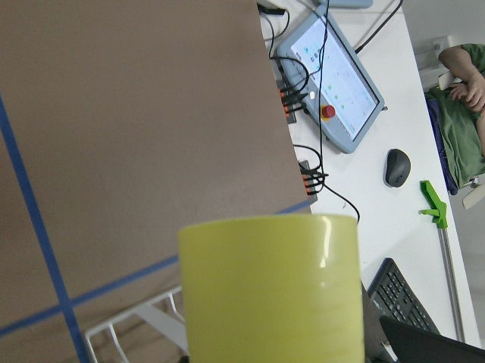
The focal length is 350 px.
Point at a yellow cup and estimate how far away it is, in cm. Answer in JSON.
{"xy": [271, 283], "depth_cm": 10.6}
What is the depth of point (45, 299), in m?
0.377
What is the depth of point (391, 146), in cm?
95.4
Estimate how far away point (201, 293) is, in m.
0.115
